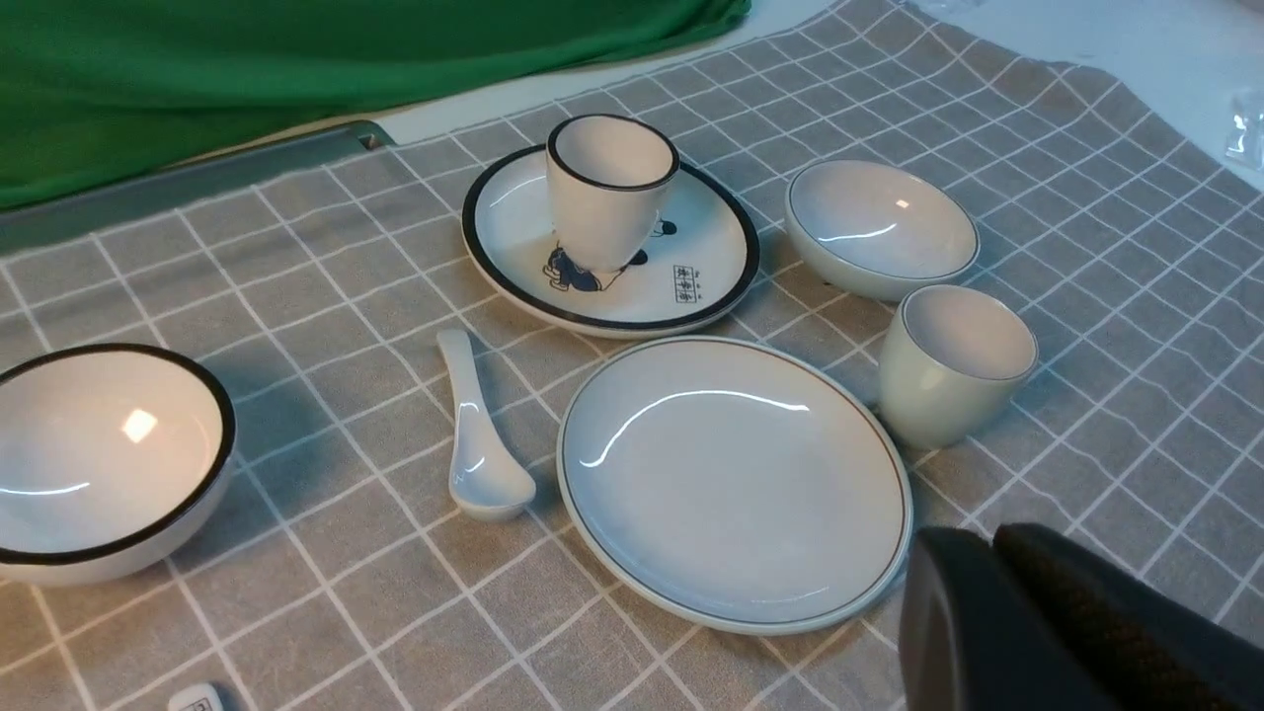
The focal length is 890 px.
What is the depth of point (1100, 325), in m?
0.61
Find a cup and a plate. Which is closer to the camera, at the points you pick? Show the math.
Cup: at (612, 169), depth ≈ 53.4 cm
Plate: at (735, 480), depth ≈ 46.4 cm
Compare the depths: 46.4 < 53.4
Closer to the camera: plate
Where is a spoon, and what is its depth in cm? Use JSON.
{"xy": [489, 480], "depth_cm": 43.4}
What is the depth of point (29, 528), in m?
0.36
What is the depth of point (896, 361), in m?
0.47
